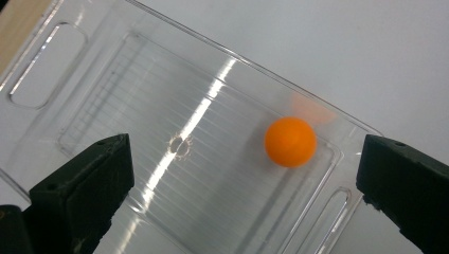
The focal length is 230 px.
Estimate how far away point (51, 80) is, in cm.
27.6
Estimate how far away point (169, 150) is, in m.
0.233
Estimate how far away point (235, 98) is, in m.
0.228
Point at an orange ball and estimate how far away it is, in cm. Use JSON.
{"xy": [290, 141], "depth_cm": 17.4}
